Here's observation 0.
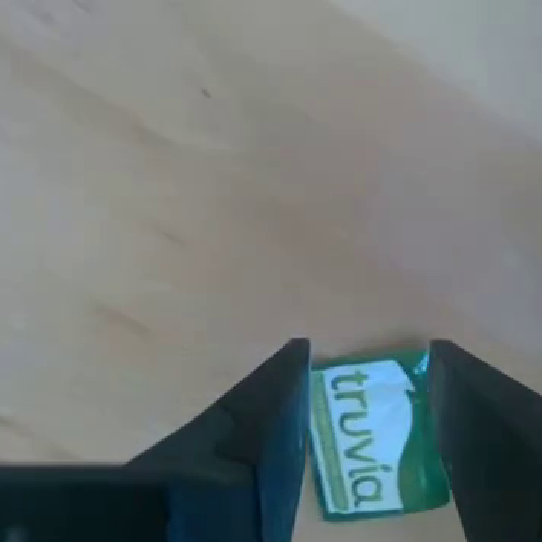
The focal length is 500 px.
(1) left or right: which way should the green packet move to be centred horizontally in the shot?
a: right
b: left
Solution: b: left
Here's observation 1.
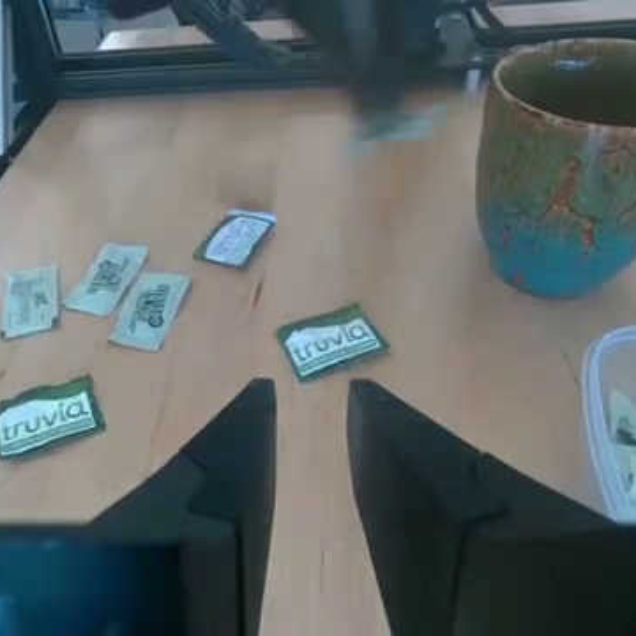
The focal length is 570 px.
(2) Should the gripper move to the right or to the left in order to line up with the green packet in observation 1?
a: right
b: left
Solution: b: left
